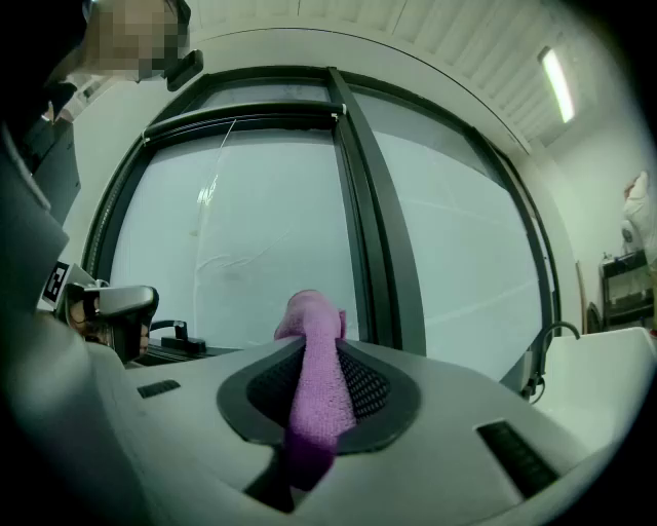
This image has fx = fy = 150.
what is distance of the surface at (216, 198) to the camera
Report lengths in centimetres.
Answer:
around 37.3 centimetres
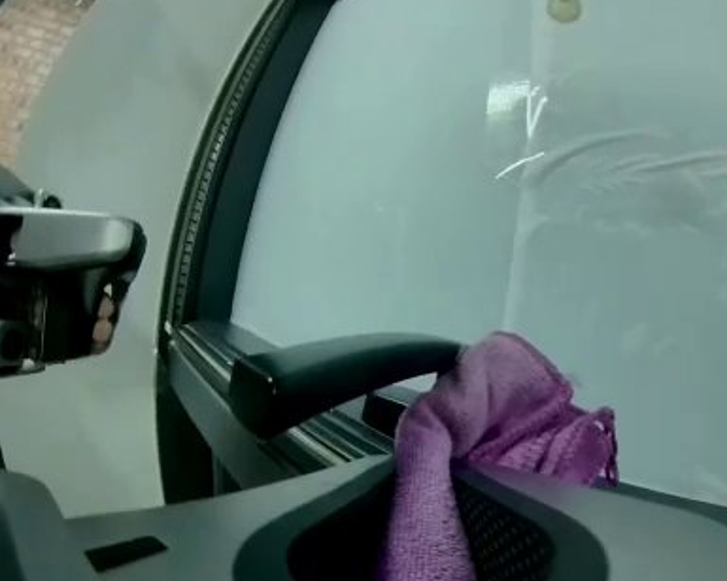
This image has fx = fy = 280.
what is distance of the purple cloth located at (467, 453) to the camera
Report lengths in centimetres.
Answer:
around 9.4 centimetres
